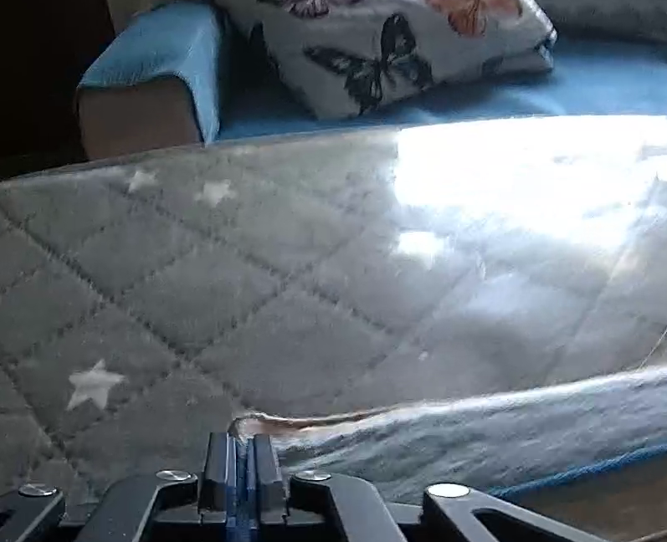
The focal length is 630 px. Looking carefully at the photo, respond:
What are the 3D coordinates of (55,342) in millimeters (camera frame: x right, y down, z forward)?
(-111, 29, 231)

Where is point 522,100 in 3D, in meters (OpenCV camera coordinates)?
(0.388, -0.341, 1.188)

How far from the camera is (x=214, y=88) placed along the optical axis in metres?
1.107

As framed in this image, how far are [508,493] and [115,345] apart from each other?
0.152 meters

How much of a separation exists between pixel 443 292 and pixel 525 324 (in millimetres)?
34

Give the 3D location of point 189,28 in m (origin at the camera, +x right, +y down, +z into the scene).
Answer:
(-0.266, -0.475, 1.121)

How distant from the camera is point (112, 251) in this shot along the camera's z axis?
0.280 metres

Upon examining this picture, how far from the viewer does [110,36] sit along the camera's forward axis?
167.2 cm

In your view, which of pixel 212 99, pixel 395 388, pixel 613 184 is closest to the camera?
pixel 395 388

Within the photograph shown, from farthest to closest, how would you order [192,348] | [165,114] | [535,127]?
[165,114], [535,127], [192,348]

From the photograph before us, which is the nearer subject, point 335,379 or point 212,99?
point 335,379

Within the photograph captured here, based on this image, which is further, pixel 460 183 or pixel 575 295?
pixel 460 183

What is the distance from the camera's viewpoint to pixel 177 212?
0.988 feet

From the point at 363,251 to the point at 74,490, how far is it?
149 mm

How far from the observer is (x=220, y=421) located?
19.4 cm

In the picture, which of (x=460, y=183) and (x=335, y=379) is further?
(x=460, y=183)

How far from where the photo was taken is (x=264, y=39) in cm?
123.2

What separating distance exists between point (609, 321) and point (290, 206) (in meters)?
0.155

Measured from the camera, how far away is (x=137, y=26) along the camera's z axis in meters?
1.179

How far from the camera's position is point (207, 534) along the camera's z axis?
0.093 m

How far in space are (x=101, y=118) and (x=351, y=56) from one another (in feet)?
1.654

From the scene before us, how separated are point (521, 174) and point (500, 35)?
1058 mm

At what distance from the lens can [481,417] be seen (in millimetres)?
185
